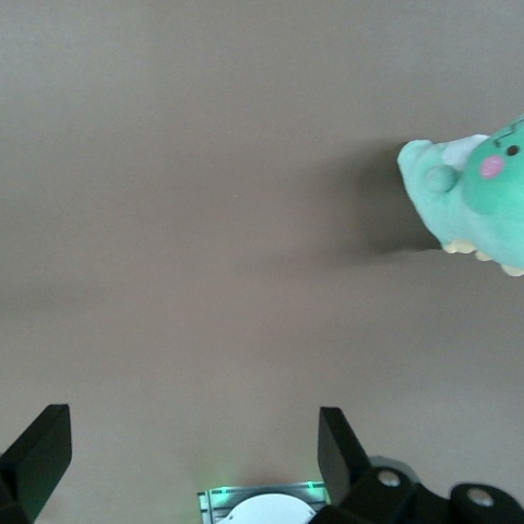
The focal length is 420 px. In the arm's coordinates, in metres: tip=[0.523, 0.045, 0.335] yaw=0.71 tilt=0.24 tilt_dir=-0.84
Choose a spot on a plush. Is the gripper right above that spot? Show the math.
Plush: at (493, 195)
Spot straight below the gripper: (212, 212)
Offset right in the picture: about 0.223 m
Offset up in the picture: about 0.046 m
Picture right, in the arm's axes = (cos(yaw), sin(yaw)) = (cos(0.71), sin(0.71)) = (0.758, 0.652)
Picture up, in the arm's axes = (-sin(yaw), cos(yaw)) = (-0.652, 0.758)
Move = offset right * picture right + offset up * picture up = 0.223 * (0.758, 0.652) + 0.046 * (-0.652, 0.758) = (0.139, 0.180) m
New position = tip + move = (0.523, 0.045) + (0.139, 0.180) = (0.662, 0.225) m
Distance to move = sqrt(0.139^2 + 0.180^2) = 0.227 m
Lined up (within 0.02 m)? 0.227 >= 0.02, so no
